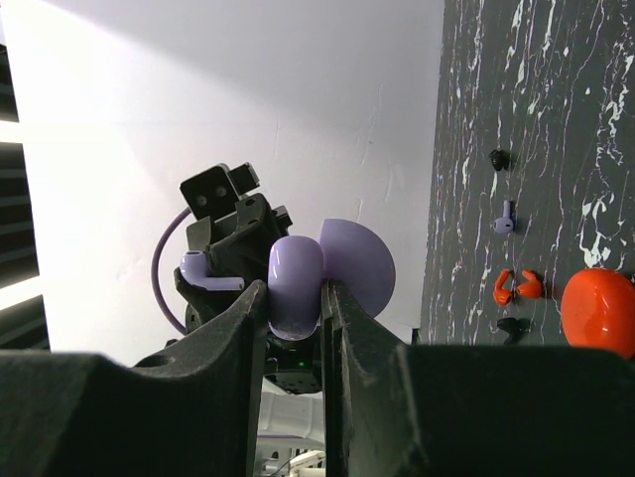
| lens-to-pixel (144, 289) distance | 94.0 cm |
| point-to-point distance pixel (580, 311)–pixel (155, 322) | 94.2 cm |
| pixel (155, 322) z distance from camera | 95.7 cm |
